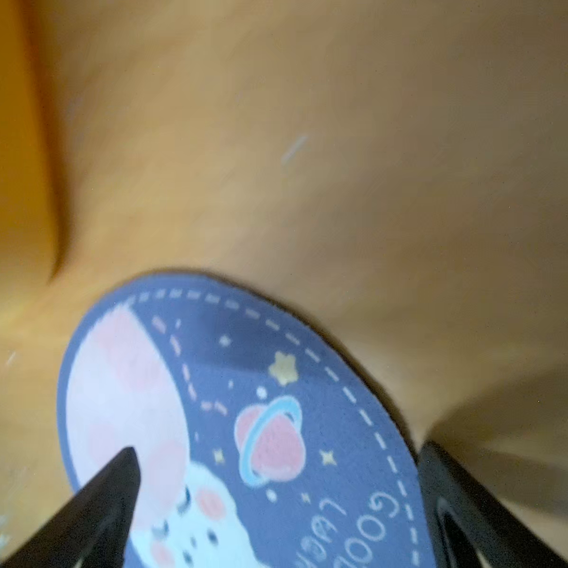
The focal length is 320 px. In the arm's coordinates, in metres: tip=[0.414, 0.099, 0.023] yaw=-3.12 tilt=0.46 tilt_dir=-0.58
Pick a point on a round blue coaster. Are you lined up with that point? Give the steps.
Round blue coaster: at (200, 377)
Going straight down, the gripper lands at: (285, 431)
Offset right in the picture ≈ -0.034 m
Offset up in the picture ≈ 0.012 m
Picture right, in the arm's axes = (cos(yaw), sin(yaw)) = (cos(-3.12), sin(-3.12)) = (-1.000, -0.022)
Picture up, in the arm's axes = (-sin(yaw), cos(yaw)) = (0.022, -1.000)
Move = offset right × picture right + offset up × picture up = -0.034 × (-1.000, -0.022) + 0.012 × (0.022, -1.000) = (0.034, -0.011) m
Target = tip + move = (0.414, 0.099) + (0.034, -0.011) = (0.448, 0.088) m
Length of the move = √(0.034² + (-0.011)²) = 0.036 m
Lined up (within 0.02 m)? 0.036 ≥ 0.02, so no
